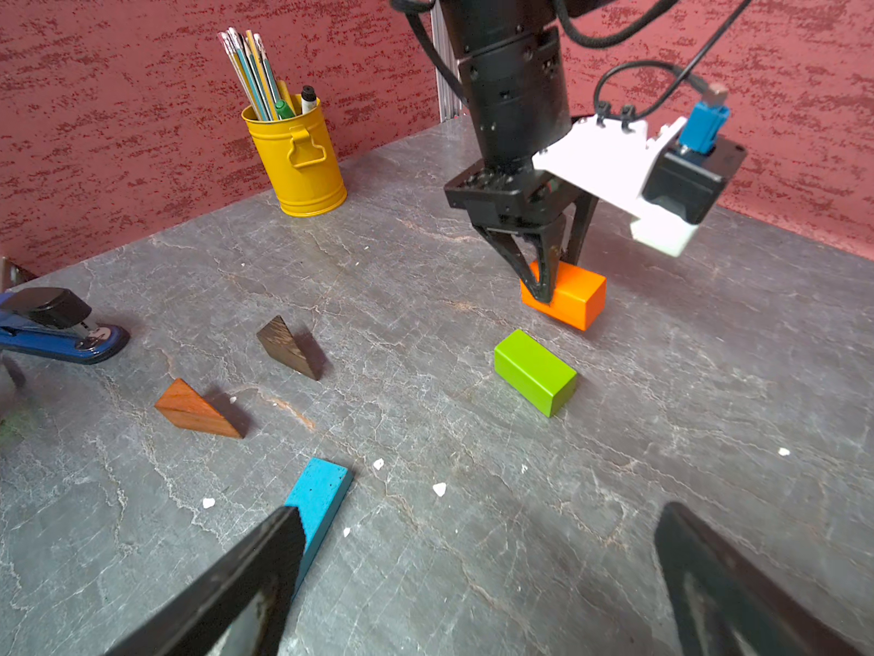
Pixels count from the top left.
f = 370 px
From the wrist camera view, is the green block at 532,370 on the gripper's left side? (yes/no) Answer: no
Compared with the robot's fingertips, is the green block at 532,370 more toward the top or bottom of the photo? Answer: top
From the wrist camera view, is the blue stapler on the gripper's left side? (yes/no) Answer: yes
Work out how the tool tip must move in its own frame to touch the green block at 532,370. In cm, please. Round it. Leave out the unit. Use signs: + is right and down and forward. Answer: 4, 7, 17
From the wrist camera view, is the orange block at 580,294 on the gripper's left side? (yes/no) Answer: no
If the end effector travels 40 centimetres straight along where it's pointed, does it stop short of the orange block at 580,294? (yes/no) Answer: no
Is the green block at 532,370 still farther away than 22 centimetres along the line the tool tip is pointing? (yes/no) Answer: no
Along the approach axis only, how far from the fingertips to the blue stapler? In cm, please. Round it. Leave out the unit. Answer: 22
